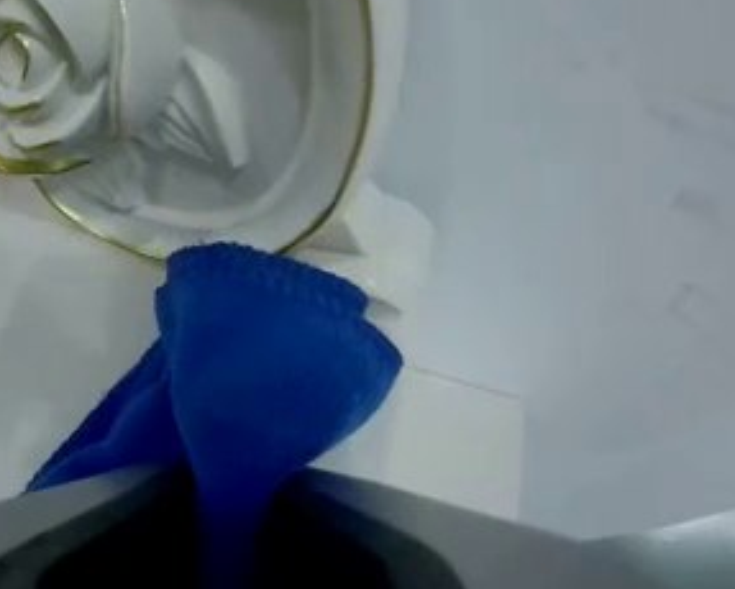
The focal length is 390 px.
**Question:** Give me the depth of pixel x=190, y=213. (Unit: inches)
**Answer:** 4.5 in

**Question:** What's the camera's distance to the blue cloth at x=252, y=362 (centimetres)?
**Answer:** 9.4 cm

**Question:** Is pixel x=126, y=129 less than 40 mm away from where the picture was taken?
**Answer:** Nope

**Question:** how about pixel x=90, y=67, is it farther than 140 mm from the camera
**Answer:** Nope

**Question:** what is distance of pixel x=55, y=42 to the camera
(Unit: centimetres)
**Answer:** 5.9 cm

